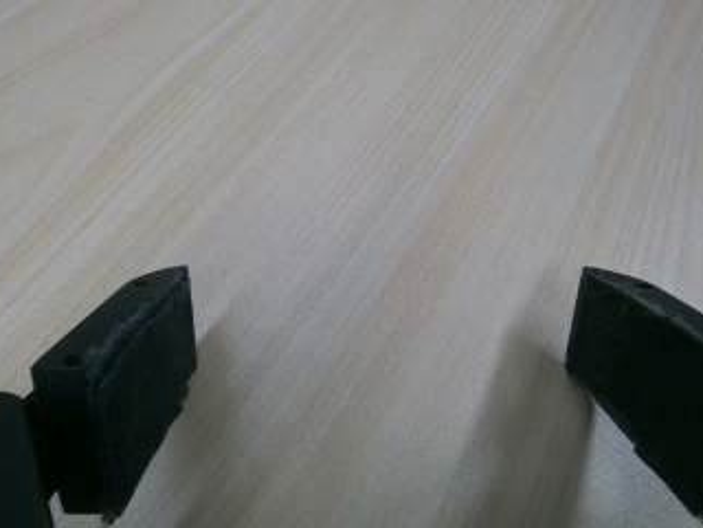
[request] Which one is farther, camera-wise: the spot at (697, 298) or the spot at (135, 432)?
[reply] the spot at (697, 298)
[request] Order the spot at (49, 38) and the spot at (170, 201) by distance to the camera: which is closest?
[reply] the spot at (170, 201)
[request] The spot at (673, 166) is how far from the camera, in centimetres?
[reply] 13.3 cm
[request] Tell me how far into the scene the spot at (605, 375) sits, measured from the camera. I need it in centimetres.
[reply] 8.4 cm
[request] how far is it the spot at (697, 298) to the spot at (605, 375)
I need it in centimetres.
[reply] 5.0 cm
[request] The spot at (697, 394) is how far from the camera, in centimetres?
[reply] 6.7 cm
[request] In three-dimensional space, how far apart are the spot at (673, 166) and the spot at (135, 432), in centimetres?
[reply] 14.6 cm
